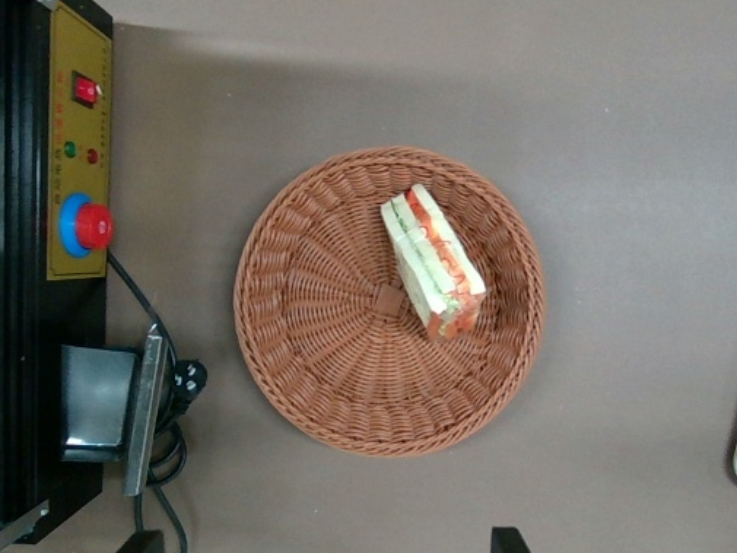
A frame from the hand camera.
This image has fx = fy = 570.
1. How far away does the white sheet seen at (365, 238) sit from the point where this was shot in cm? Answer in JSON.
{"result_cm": null}
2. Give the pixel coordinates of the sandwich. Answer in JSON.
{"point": [432, 260]}
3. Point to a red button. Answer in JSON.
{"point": [83, 225]}
